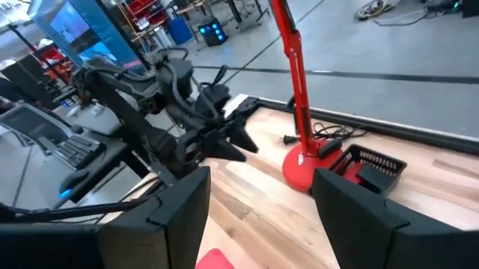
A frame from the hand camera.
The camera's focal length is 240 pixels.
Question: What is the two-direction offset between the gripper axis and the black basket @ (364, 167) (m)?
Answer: 0.238 to the right, then 0.172 down

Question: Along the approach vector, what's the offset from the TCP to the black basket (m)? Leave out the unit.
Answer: 0.335

